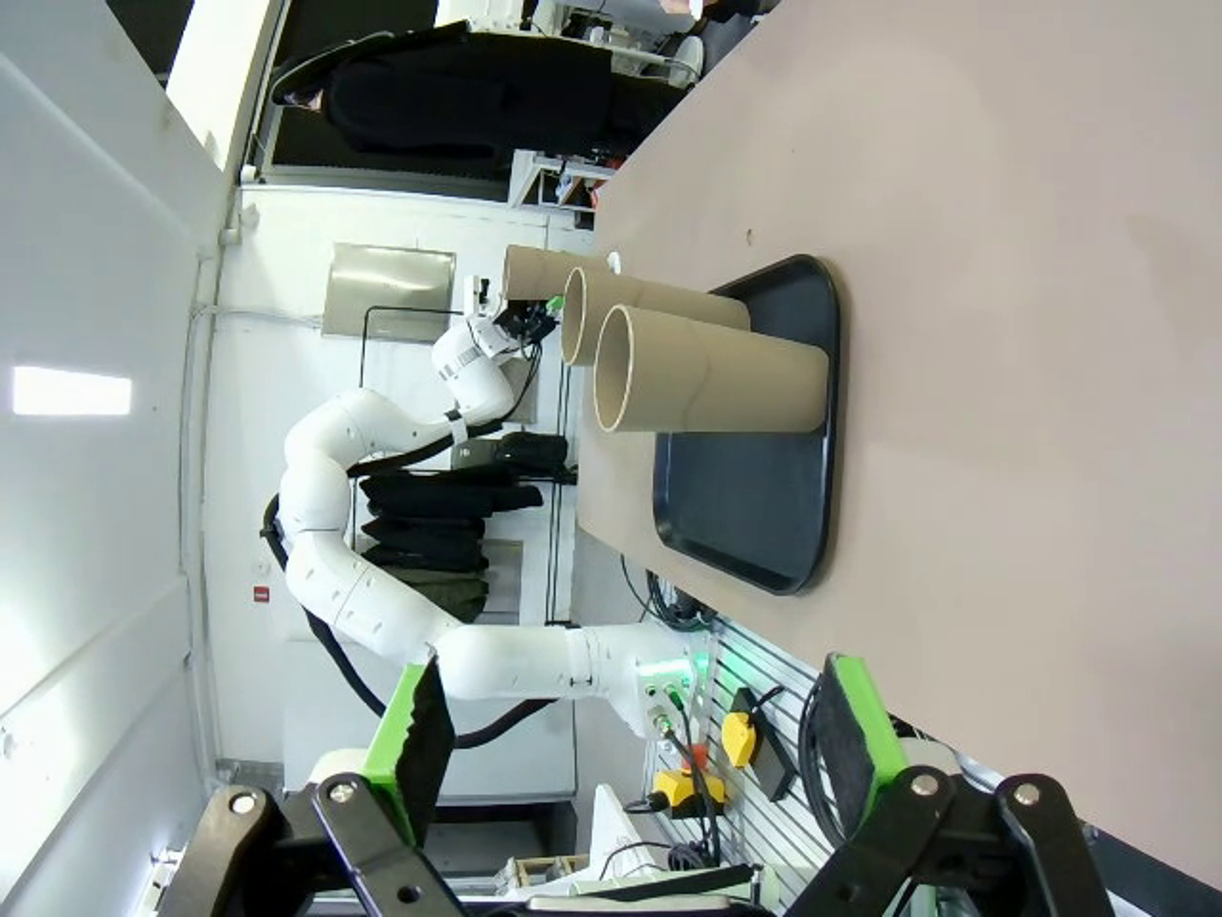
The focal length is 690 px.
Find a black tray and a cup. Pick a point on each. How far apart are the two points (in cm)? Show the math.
Black tray: pixel (739, 497), depth ≈ 61.6 cm
Cup: pixel (673, 373), depth ≈ 43.2 cm
Gap across the image ≈ 11.2 cm
Depth gap = 61.6 − 43.2 = 18.4 cm
Total distance = √(gap across the image² + depth gap²) = √(11.2² + 18.4²) = 21.5 cm
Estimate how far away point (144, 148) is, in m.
2.465
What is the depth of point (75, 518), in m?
2.337
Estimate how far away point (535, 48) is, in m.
2.091
